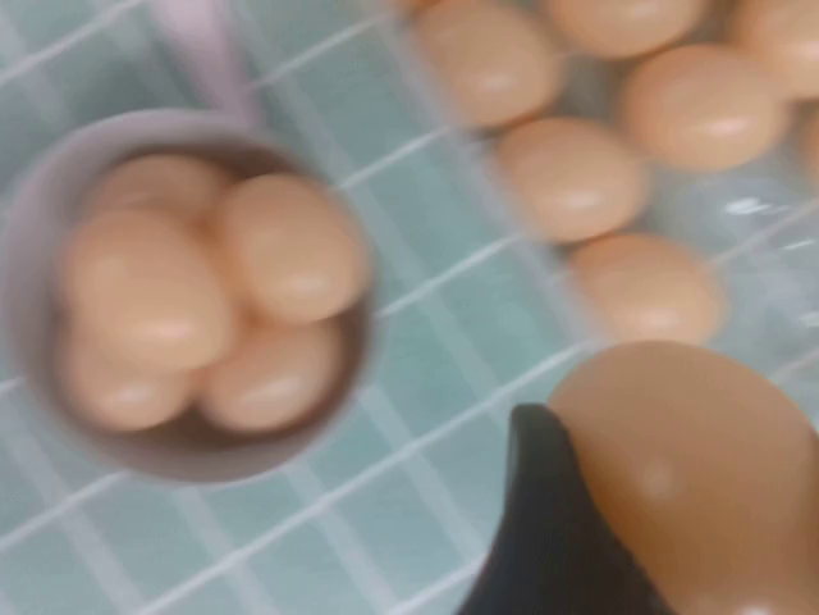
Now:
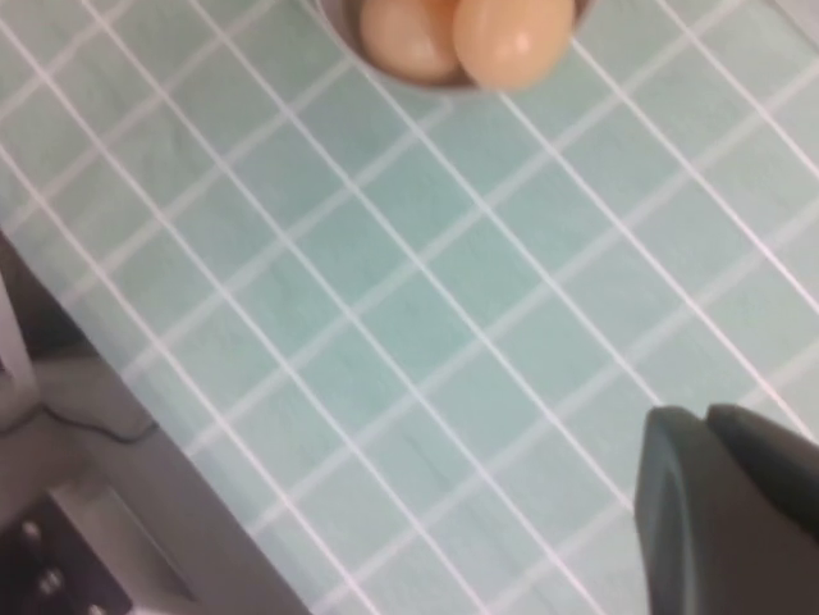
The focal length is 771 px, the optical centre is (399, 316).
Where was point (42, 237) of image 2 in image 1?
out of view
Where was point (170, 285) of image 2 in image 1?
out of view
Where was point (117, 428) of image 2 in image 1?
out of view
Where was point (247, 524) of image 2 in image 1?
out of view
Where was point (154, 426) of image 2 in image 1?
out of view
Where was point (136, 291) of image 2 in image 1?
out of view
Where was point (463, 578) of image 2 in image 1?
out of view
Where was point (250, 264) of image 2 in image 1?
out of view
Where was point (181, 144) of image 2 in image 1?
out of view
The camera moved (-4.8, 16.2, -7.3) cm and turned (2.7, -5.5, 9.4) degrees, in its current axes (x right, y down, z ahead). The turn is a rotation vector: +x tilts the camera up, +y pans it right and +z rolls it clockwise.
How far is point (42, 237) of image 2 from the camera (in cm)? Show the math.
Same point in image 1: out of view, so can't triangulate
Depth: about 37.4 cm
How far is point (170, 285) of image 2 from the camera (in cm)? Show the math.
Same point in image 1: out of view, so can't triangulate
Depth: about 36.6 cm
